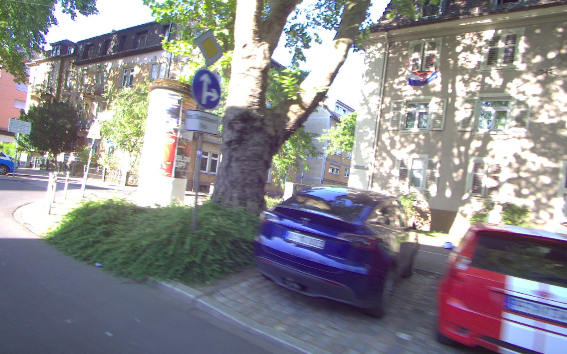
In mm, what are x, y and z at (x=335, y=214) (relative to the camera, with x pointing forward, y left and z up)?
(3684, -638, -442)

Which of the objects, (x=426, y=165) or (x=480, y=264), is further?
(x=426, y=165)

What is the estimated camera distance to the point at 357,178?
17012 millimetres

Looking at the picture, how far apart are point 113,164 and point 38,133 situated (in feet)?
28.5

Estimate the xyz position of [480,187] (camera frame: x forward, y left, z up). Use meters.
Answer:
(13.93, -9.04, -0.46)

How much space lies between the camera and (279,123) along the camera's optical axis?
6894 mm

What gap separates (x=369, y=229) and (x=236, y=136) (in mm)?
3693

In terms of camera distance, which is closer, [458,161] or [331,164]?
[458,161]

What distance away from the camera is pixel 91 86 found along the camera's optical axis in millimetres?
30921

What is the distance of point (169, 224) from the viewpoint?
488cm

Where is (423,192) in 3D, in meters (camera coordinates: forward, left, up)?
(15.23, -7.03, -0.75)

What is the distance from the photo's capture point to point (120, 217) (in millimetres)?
5888

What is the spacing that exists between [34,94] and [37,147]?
40.8ft

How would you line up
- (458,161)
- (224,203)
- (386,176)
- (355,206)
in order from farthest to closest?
(386,176)
(458,161)
(224,203)
(355,206)

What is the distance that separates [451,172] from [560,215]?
4381mm

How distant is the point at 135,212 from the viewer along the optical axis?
6.69 meters

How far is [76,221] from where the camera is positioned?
5.61m

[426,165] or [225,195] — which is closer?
[225,195]

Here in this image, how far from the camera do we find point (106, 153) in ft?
85.8

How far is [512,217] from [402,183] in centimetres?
560

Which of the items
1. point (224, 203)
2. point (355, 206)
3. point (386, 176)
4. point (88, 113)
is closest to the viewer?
point (355, 206)

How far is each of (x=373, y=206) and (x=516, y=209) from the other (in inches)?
390

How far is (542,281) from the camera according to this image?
8.86ft
